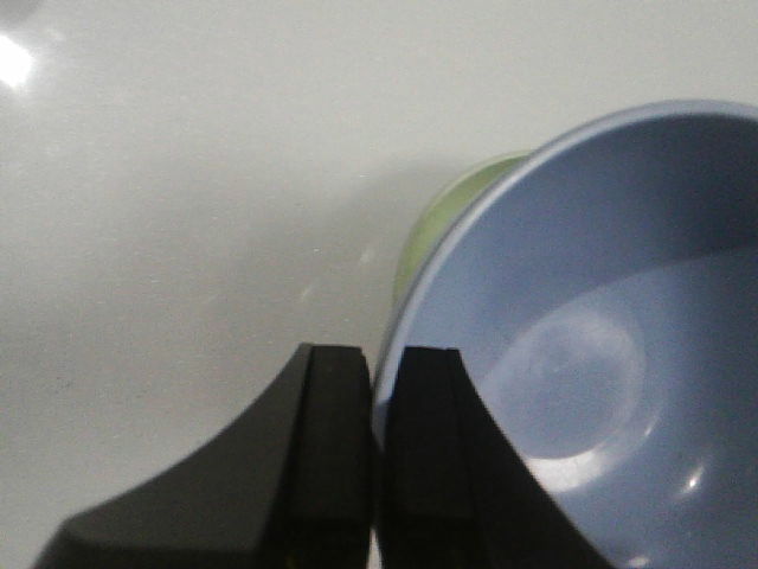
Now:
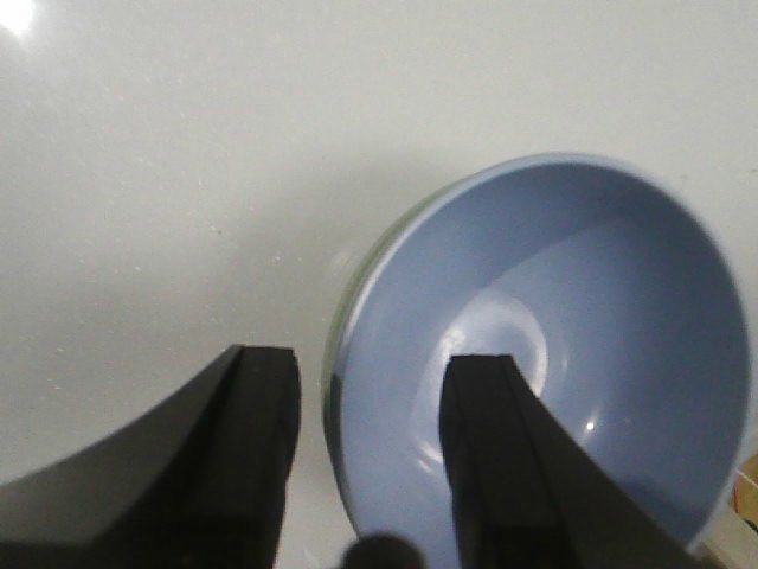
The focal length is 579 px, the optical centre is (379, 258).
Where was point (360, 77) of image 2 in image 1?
[398, 97]
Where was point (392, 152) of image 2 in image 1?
[421, 151]
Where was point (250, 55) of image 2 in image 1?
[320, 79]
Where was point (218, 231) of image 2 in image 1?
[295, 205]
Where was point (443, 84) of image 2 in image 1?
[457, 104]
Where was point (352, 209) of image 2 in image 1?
[392, 191]
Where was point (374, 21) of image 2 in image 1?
[408, 58]
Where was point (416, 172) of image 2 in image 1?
[438, 166]
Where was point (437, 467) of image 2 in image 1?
hidden
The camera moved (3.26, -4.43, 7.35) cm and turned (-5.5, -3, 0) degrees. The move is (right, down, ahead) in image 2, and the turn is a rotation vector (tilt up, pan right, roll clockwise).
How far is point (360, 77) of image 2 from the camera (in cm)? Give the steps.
In image 1: (398, 97)
Lens distortion: small
Corrected for the turn = (398, 97) rotated by (5.5, 3, 0) degrees = (430, 35)
Shift in x = 430 − 360 = 70 px
Pixels from centre = 430 − 379 = 51 px
Depth = (focal length × move right − pixels from centre × move ahead) / shift = (579 × 3.26 − 51 × 7.35) / 70 = (1887.54 − 374.85) / 70 = 1512.69 / 70 = 21.6 cm
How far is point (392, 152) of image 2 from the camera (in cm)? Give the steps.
In image 1: (421, 151)
Lens distortion: small
Corrected for the turn = (421, 151) rotated by (5.5, 3, 0) degrees = (453, 92)
Shift in x = 453 − 392 = 61 px
Pixels from centre = 453 − 379 = 74 px
Depth = (focal length × move right − pixels from centre × move ahead) / shift = (579 × 3.26 − 74 × 7.35) / 61 = (1887.54 − 543.9) / 61 = 1343.64 / 61 = 22.0 cm
